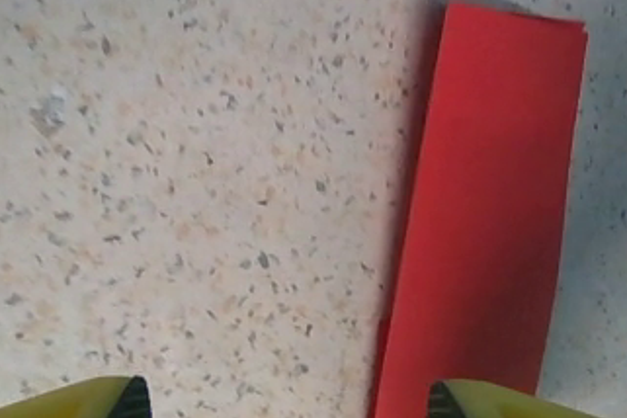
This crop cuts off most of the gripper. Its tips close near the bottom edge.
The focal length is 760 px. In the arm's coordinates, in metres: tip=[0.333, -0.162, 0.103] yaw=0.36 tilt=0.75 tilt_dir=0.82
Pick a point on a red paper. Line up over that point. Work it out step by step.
Red paper: pixel (479, 262)
Spot straight below the gripper: (19, 240)
Gap right in the image ~ 0.156 m
Gap up in the image ~ -0.037 m
Image right, in the arm's axes = (cos(yaw), sin(yaw)) = (cos(0.36), sin(0.36)) = (0.936, 0.352)
Image up, in the arm's axes = (-sin(yaw), cos(yaw)) = (-0.352, 0.936)
Move = gap right * image right + gap up * image up = 0.156 * (0.936, 0.352) + (-0.037) * (-0.352, 0.936) = (0.159, 0.020) m
New position = tip + move = (0.333, -0.162) + (0.159, 0.020) = (0.492, -0.142) m
Distance to move = sqrt(0.159**2 + 0.020**2) = 0.160 m
Lined up already (within 0.02 m)? 0.160 >= 0.02, so no
